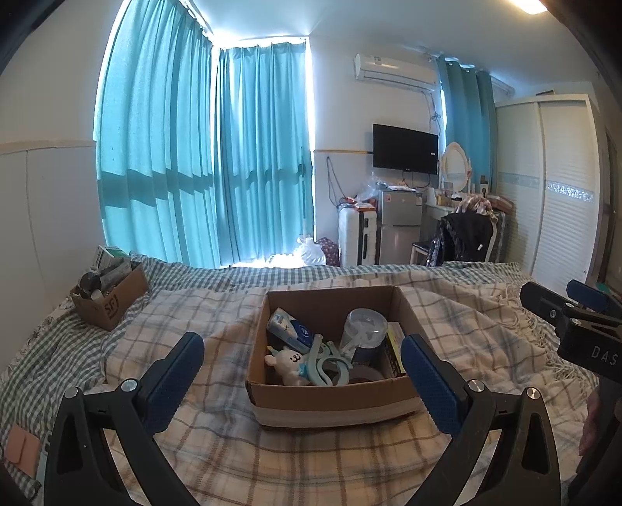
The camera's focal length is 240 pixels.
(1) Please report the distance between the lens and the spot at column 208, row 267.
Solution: 6.2 feet.
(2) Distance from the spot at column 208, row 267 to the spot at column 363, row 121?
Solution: 6.4 feet.
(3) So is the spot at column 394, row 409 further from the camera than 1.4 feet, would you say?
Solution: No.
